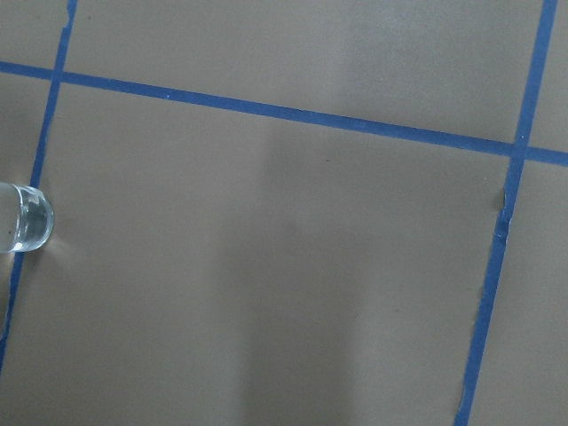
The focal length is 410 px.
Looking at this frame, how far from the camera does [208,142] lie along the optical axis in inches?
13.78

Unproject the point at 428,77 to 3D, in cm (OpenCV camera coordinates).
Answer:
(11.2, -10.5, 32.1)

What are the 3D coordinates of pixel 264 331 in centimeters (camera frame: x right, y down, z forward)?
(-1.7, 9.9, 33.8)

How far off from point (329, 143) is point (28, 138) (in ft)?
0.914

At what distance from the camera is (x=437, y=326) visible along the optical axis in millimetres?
315

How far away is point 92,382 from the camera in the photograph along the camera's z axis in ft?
1.188

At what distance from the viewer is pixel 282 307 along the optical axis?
0.336m

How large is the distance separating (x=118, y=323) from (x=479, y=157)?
12.96 inches

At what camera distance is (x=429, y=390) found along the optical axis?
315mm

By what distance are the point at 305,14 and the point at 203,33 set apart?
89 millimetres

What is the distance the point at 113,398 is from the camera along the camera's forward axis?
0.359 metres

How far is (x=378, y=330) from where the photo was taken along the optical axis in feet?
1.058

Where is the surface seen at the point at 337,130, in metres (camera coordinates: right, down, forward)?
(0.043, -0.065, 0.332)

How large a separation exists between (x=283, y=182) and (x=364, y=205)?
6.8 centimetres

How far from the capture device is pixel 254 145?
343mm

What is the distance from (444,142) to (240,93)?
17.0 cm

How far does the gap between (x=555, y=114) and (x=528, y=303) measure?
0.143 metres

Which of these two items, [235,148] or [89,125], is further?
[89,125]

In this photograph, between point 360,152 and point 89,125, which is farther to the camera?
point 89,125

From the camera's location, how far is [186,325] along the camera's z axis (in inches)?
13.75

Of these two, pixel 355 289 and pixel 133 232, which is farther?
pixel 133 232
